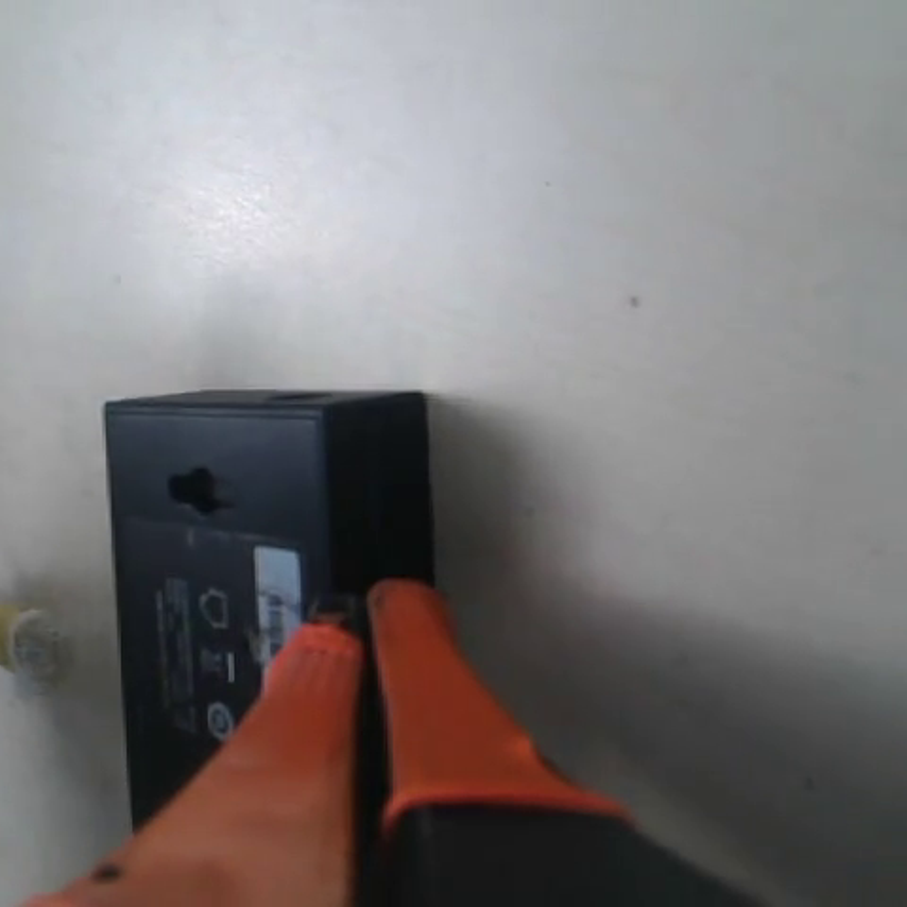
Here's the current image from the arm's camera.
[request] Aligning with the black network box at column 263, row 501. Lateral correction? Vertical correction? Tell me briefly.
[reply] 1.4 cm to the left and 1.9 cm up, then it's aligned.
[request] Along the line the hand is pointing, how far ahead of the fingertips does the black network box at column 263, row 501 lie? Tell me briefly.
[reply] 1.2 cm.
